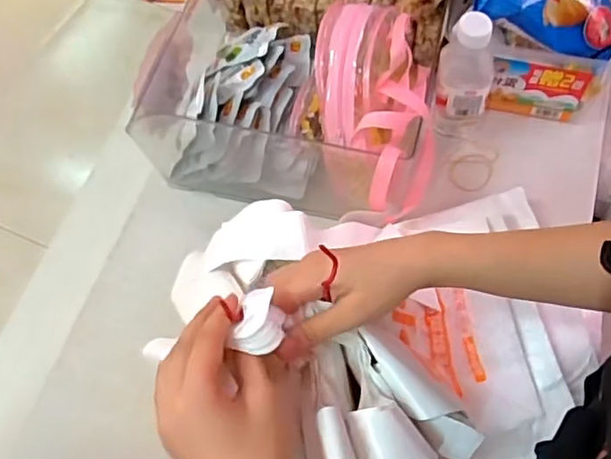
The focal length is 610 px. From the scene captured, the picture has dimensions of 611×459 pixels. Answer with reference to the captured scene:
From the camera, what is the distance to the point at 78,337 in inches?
25.00

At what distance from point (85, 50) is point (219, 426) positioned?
1.682 metres

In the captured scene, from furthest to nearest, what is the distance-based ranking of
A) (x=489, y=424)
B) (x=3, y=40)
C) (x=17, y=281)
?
(x=3, y=40) > (x=17, y=281) > (x=489, y=424)

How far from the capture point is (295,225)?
50.3 cm

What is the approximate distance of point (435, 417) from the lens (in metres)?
0.417

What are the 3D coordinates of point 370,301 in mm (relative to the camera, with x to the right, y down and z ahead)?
(46, 49, 410)

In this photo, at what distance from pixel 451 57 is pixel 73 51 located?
1.452 m

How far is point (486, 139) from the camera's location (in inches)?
26.91

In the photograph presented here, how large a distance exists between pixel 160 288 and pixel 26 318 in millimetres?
278

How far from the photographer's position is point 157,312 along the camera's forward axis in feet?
2.162

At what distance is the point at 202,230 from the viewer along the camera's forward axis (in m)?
0.692

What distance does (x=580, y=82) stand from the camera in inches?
24.35

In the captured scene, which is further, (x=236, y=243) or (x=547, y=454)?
(x=236, y=243)

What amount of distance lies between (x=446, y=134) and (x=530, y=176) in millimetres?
107

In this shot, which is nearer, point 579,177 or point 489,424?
point 489,424

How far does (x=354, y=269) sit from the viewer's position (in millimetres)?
414

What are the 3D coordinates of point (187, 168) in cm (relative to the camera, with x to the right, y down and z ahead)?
(-11.8, -6.3, 65.9)

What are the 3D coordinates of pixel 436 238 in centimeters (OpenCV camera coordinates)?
(9.6, 0.7, 43.1)

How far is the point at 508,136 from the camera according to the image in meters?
0.683

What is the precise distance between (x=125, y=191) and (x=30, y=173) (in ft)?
3.134

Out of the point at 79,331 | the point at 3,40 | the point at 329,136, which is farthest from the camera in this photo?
the point at 3,40

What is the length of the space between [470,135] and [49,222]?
3.735 feet

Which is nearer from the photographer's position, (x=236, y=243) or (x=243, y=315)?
(x=243, y=315)
